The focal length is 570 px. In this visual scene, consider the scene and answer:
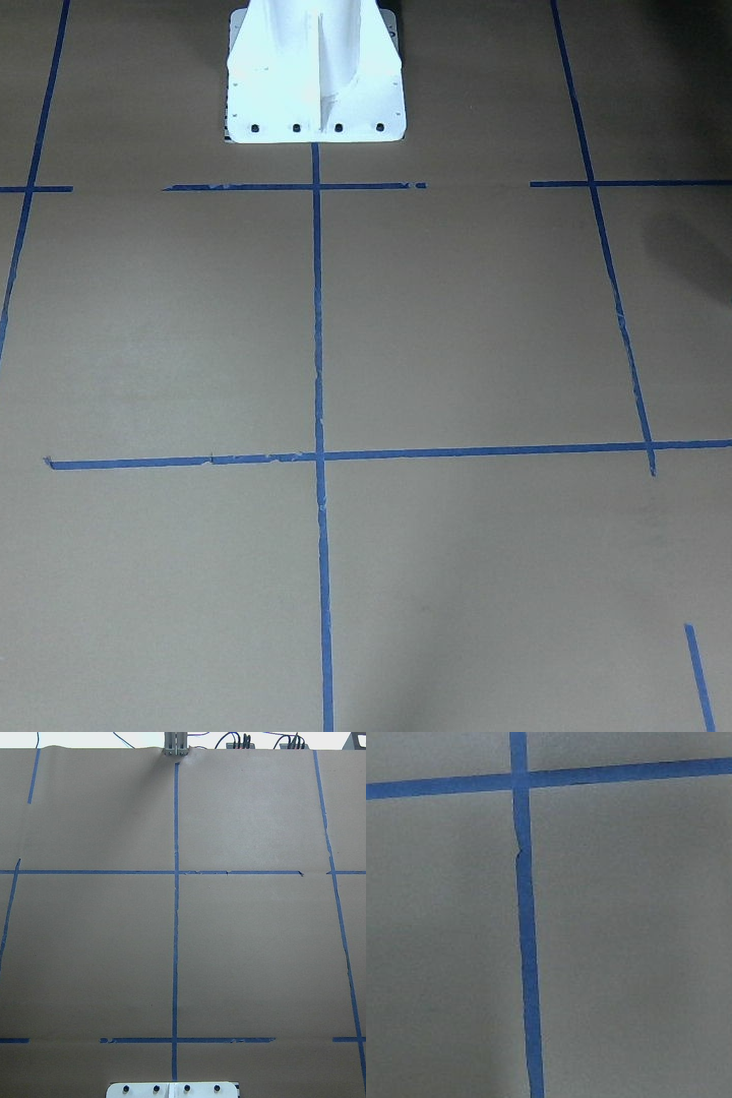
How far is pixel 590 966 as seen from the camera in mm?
348

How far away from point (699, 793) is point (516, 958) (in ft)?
0.489

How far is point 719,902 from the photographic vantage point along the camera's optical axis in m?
0.345

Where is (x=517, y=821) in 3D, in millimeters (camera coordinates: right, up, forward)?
(-19, 57, 354)

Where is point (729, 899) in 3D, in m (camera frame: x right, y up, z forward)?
(0.109, 0.009, 0.344)

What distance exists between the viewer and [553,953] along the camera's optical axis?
0.350 m

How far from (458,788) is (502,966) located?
0.113 meters

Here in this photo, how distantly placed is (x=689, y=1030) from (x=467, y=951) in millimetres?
144

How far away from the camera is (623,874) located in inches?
13.72

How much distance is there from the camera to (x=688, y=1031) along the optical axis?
344 millimetres

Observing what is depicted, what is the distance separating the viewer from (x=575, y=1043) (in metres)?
0.348

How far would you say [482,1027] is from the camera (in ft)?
1.153

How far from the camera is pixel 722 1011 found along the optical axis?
0.343 m

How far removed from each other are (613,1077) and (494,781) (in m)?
0.195

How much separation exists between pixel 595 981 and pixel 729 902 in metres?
0.094

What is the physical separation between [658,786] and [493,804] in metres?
0.100

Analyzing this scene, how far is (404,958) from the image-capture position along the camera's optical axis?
0.356 metres

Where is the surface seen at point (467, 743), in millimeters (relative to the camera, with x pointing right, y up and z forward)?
(-50, 105, 357)
